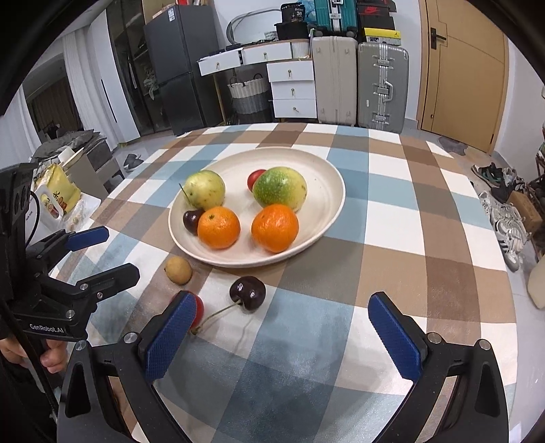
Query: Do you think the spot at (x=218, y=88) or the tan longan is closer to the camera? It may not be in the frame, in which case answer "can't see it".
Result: the tan longan
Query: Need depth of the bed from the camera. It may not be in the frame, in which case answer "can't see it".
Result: can't see it
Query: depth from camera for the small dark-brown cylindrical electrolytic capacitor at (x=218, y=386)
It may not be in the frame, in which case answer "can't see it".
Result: can't see it
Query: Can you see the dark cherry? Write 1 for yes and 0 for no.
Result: 1
